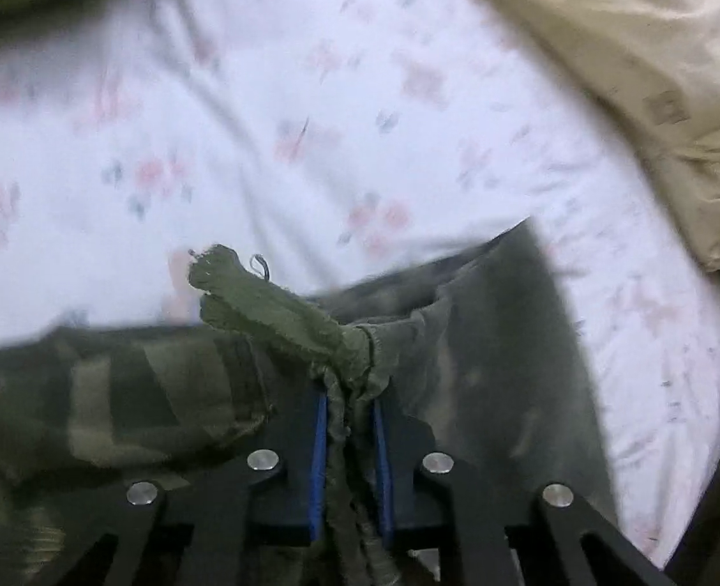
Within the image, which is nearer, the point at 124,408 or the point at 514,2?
the point at 124,408

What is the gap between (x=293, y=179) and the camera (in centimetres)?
22.6

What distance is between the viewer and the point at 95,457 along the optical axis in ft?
0.391

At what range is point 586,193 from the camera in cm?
34.7

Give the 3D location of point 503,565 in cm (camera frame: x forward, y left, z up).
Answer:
(4.9, -2.3, -4.4)

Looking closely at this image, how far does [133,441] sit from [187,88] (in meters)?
0.217

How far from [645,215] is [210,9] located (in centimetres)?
52.6

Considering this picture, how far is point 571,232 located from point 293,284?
0.250 m

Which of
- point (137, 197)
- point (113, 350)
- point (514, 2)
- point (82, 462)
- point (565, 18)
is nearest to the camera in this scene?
point (82, 462)

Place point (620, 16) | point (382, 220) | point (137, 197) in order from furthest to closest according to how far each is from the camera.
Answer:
point (620, 16) > point (382, 220) > point (137, 197)

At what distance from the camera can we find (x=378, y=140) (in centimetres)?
25.8

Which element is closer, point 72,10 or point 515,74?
point 72,10

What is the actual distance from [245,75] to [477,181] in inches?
7.35

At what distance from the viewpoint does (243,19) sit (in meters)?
0.250

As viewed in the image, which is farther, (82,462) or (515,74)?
(515,74)

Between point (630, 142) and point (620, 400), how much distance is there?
0.415m

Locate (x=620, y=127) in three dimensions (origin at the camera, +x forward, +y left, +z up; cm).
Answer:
(46.0, -39.6, 24.7)

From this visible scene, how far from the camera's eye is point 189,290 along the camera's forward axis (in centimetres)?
18.7

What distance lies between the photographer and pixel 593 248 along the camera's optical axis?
31.8 cm

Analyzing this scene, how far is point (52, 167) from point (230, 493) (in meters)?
0.220

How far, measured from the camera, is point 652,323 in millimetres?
324

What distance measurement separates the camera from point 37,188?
0.537 feet

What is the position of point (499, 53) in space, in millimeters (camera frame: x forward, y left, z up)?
(384, -168, 283)
